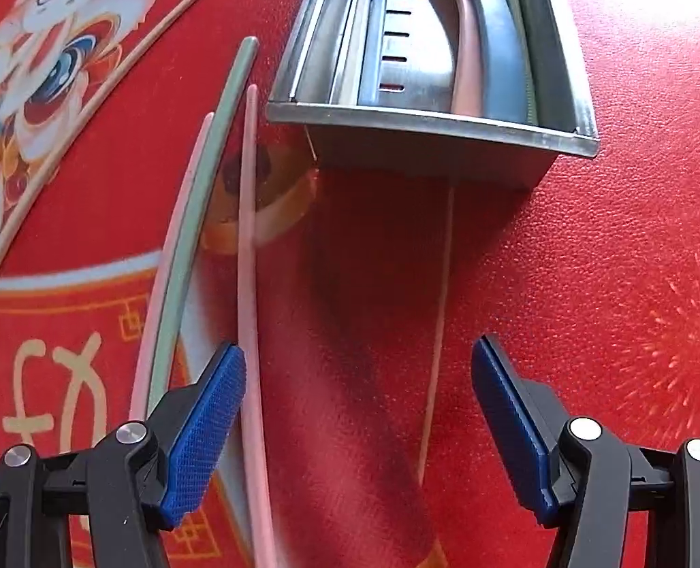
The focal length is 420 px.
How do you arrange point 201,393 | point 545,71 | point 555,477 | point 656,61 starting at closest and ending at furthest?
1. point 555,477
2. point 201,393
3. point 545,71
4. point 656,61

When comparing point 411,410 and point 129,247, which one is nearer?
point 411,410

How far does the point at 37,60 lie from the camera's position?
0.623 ft

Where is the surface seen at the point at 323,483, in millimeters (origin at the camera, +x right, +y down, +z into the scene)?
(-8, 65, 125)

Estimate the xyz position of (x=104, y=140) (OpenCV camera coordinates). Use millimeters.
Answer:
(-116, -65, 165)

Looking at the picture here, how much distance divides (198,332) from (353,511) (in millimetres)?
80

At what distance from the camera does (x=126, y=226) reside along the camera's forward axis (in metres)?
0.153

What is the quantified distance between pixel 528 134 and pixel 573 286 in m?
0.058

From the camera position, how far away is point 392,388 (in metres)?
0.130

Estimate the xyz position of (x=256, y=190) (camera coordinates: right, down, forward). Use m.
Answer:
(-0.035, -0.034, 0.150)

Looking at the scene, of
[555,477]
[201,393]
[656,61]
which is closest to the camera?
[555,477]

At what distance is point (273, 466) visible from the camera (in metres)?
0.128

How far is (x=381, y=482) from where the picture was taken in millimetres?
124

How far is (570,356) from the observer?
0.415 ft

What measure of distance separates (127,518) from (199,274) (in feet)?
0.330

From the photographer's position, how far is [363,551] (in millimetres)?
119

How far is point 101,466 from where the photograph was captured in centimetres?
6.5

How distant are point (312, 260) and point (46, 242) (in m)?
0.127

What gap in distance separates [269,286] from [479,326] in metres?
0.071

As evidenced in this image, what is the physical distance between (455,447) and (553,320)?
5.3cm

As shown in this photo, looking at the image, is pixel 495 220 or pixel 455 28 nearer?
pixel 495 220

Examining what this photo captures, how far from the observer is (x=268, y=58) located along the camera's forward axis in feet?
0.545
